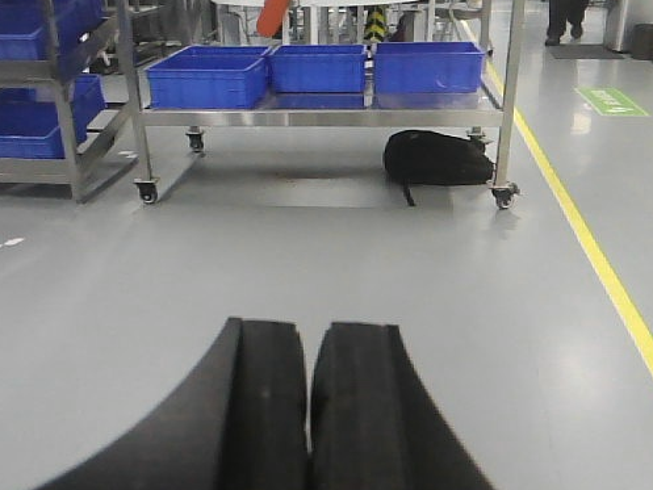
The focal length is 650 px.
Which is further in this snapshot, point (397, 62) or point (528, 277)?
point (397, 62)

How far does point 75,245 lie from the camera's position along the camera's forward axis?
2.243m

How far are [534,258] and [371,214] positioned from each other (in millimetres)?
617

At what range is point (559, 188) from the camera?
108.79 inches

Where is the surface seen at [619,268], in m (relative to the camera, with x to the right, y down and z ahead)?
(0.930, 0.074, 2.135)

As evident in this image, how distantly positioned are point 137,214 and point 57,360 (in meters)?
0.918

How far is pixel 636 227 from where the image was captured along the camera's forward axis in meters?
2.424

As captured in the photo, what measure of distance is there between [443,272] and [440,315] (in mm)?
260

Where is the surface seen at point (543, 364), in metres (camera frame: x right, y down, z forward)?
(0.541, 0.299, 1.676)

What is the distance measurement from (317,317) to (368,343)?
1.764 meters

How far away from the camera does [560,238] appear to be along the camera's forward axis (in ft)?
7.662

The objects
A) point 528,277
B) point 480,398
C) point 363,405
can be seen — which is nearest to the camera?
point 363,405

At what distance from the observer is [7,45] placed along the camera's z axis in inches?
93.39

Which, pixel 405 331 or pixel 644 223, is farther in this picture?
pixel 644 223

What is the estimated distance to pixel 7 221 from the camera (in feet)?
7.888

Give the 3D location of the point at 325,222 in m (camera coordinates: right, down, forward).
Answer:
(-0.005, -0.085, 2.432)

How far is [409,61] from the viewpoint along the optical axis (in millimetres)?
2695

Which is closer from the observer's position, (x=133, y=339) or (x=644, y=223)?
(x=133, y=339)

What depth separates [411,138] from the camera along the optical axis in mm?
2863

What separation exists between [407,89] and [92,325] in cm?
163.1

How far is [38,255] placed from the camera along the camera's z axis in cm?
216.7

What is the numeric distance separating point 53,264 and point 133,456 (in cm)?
221.9

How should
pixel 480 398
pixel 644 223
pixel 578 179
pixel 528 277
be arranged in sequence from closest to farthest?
1. pixel 480 398
2. pixel 528 277
3. pixel 644 223
4. pixel 578 179
